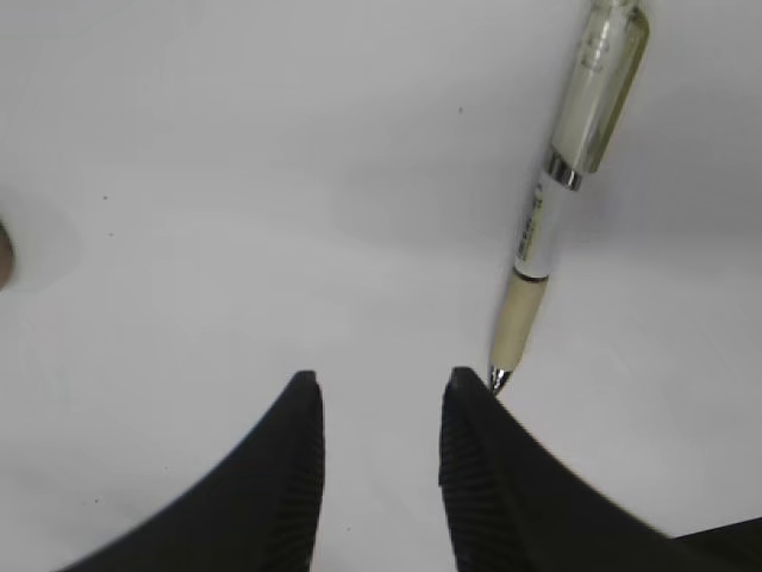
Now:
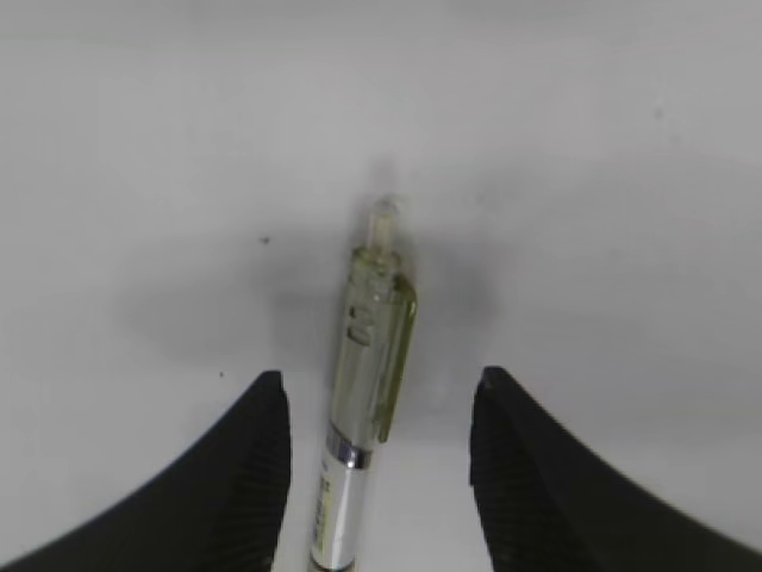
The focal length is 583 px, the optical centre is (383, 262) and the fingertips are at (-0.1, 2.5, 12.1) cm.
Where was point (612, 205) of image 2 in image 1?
out of view
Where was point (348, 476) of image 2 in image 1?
[561, 194]
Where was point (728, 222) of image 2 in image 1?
out of view
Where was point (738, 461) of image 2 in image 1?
out of view
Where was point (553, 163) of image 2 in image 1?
out of view
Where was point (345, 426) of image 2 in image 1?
[567, 146]
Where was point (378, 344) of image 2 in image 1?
[610, 68]
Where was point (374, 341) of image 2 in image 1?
[607, 66]
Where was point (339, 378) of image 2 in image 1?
[567, 105]
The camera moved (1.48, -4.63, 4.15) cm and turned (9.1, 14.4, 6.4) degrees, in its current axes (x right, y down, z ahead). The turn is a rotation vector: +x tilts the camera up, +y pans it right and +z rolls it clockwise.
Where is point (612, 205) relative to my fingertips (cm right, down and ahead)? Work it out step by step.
Match in image 1: out of view, so can't triangulate
Depth by eye ≈ 12.4 cm
Right of the camera = (x - centre x) × depth / focal length = (612 - 383) × 12.4 / 583 = 4.9 cm
Down from the camera = (y - centre y) × depth / focal length = (205 - 262) × 12.4 / 583 = -1.2 cm
From the fingertips = (right, down, depth) - fingertips = (4.9, -1.2, 12.4) - (-0.1, 2.5, 12.1) = (5.0, -3.7, 0.3) cm
Between the fingers? no
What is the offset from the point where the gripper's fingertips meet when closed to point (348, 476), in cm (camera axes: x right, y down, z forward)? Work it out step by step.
Match in image 1: (561, 194)
Lens distortion: small
Without the rotation = (561, 194) rotated by (-9.1, -14.4, -6.4) degrees = (405, 278)
Shift in y = 278 - 476 = -198 px
Pixels from centre = 278 - 262 = 16 px
Depth = (focal length × move down - pixels from centre × move ahead) / shift = (583 × (-4.63) - 16 × 4.15) / (-198) = (-2699.29 - 66.4) / (-198) = -2765.69 / (-198) = 14.0 cm
Right of the camera = (x - centre x) × depth / focal length = (348 - 383) × 14.0 / 583 = -0.8 cm
Down from the camera = (y - centre y) × depth / focal length = (476 - 262) × 14.0 / 583 = 5.1 cm
From the fingertips = (right, down, depth) - fingertips = (-0.8, 5.1, 14.0) - (-0.1, 2.5, 12.1) = (-0.7, 2.6, 1.9) cm
Between the fingers? no
